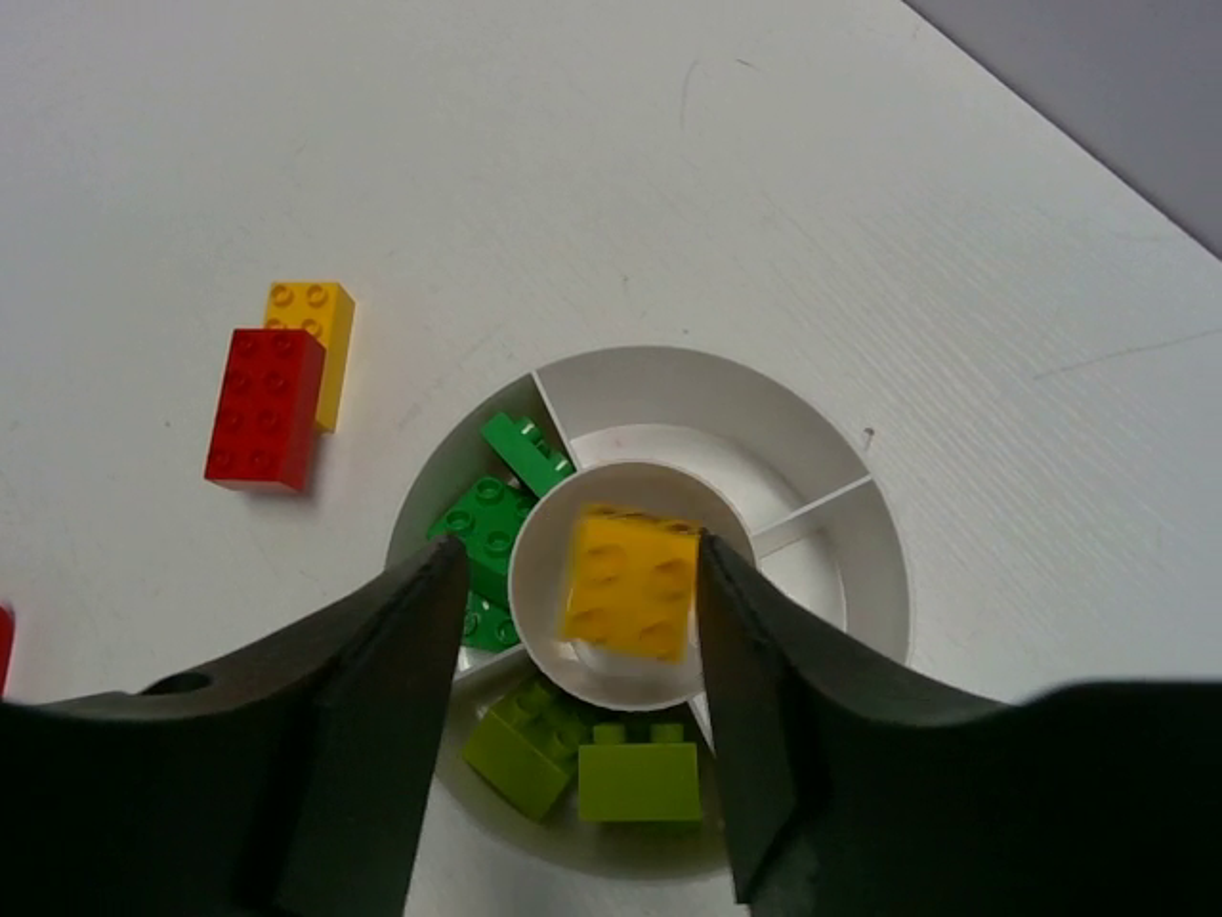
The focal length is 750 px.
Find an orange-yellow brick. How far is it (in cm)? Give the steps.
Pixel: (634, 558)
Edges: (621, 652), (641, 514)
Apparent span = √((641 − 621)² + (652 − 514)²) = 139 px
Real span ≈ 3.3 cm
Depth = focal length × real span ÷ apparent span = 750 × 3.3 ÷ 139 = 17.8 cm
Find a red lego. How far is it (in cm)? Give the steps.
Pixel: (260, 449)
Edges: (254, 488), (282, 330)
Apparent span = √((282 − 254)² + (488 − 330)²) = 160 px
Real span ≈ 6.5 cm
Depth = focal length × real span ÷ apparent span = 750 × 6.5 ÷ 160 = 30.5 cm
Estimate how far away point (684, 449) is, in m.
0.271
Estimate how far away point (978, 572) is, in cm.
29.2
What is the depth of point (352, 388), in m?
0.334
